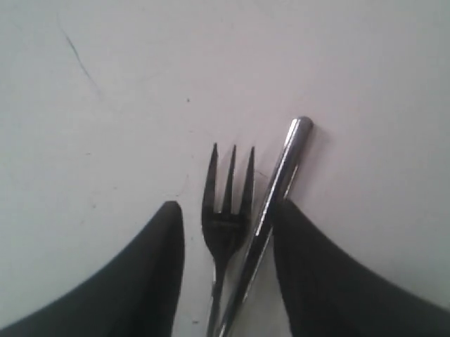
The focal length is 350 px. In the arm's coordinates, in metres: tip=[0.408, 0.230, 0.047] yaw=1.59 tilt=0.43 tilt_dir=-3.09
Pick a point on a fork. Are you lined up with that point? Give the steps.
Fork: pixel (223, 228)
Where the gripper would land: (222, 233)
Offset right in the image ≈ 0.000 m
Offset up in the image ≈ 0.002 m
Image right, in the arm's axes = (cos(yaw), sin(yaw)) = (cos(1.59), sin(1.59)) = (-0.019, 1.000)
Image up, in the arm's axes = (-sin(yaw), cos(yaw)) = (-1.000, -0.019)
Move = offset right × image right + offset up × image up = 0.000 × (-0.019, 1.000) + 0.002 × (-1.000, -0.019) = (-0.002, 0.000) m
New position = tip + move = (0.408, 0.230) + (-0.002, 0.000) = (0.406, 0.230) m
Length of the move = √((-0.002)² + 0.000²) = 0.002 m
Lined up (within 0.02 m)? 0.002 < 0.02, so yes
